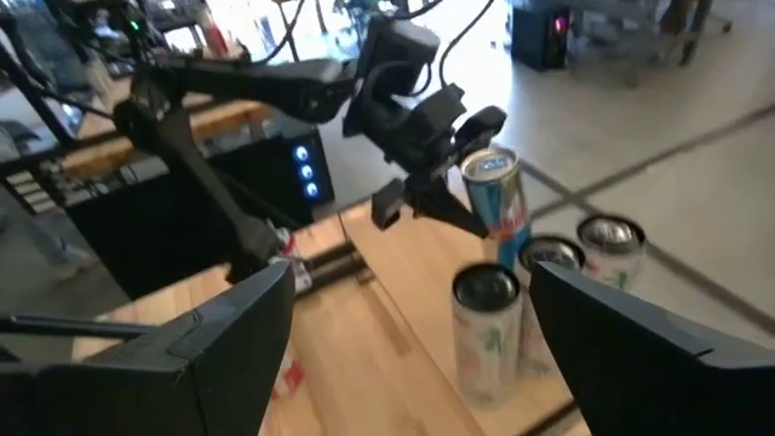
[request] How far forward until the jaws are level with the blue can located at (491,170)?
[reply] roughly 25.7 centimetres
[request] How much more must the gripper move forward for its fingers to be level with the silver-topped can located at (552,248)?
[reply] roughly 21.0 centimetres
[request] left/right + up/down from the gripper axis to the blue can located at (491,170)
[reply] 8.5 centimetres to the right / 3.2 centimetres down
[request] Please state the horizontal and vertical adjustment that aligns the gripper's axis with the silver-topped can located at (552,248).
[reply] 13.1 centimetres to the right / 8.9 centimetres down
